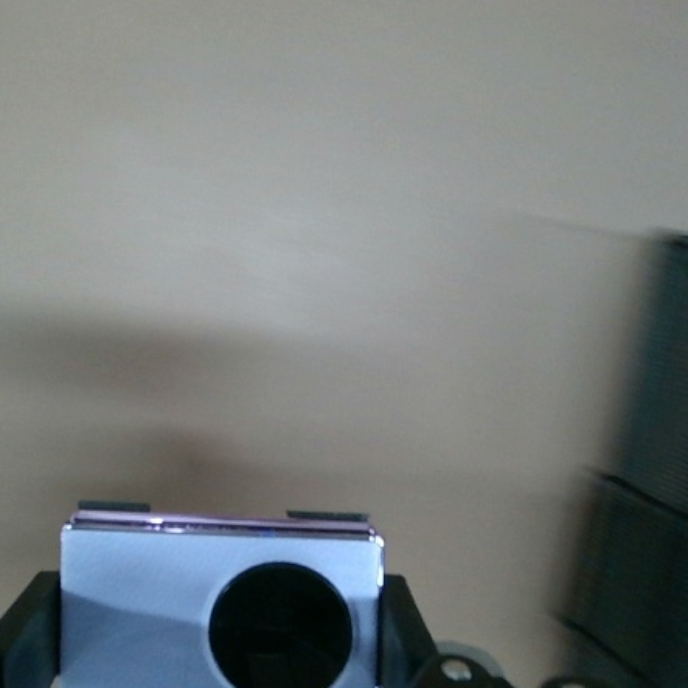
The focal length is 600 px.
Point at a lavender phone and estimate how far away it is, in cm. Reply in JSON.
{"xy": [222, 646], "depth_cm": 13.2}
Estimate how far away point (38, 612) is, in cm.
13.3
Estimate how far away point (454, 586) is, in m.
0.336
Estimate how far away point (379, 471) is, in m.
0.322
